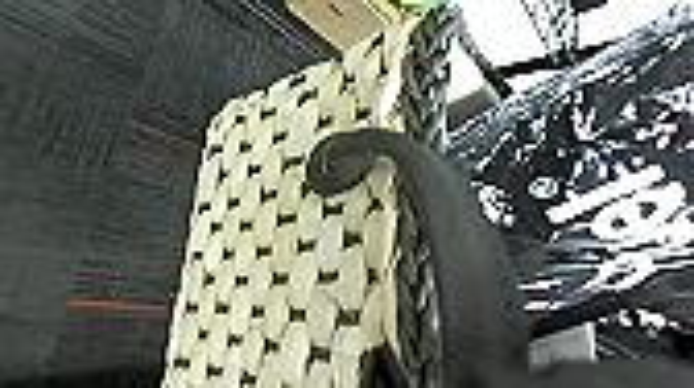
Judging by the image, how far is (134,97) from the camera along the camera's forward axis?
684 millimetres

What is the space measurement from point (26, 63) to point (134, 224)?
0.300m

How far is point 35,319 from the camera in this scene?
0.579 meters

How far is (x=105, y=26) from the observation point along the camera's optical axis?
0.648 metres

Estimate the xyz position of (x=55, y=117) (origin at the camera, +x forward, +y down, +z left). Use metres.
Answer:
(0.596, -0.141, 0.464)

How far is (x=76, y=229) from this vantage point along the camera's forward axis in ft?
2.028

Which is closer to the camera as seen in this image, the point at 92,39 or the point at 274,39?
the point at 92,39

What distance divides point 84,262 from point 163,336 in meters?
0.210

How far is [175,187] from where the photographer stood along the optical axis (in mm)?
743

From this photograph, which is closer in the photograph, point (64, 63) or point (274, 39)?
point (64, 63)

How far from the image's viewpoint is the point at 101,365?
25.50 inches

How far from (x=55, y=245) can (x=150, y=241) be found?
14.8 cm

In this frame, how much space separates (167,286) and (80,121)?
33.7 centimetres

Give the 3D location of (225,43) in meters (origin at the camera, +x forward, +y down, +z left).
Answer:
(0.823, -0.360, 0.261)

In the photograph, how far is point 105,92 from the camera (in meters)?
0.648

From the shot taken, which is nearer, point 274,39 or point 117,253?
point 117,253

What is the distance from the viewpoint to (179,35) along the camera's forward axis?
0.748 metres

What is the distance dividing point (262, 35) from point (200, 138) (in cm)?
31.3

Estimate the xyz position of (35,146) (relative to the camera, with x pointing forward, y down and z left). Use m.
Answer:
(0.577, -0.091, 0.482)

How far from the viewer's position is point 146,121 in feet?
2.301

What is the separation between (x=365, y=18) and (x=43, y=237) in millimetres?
662
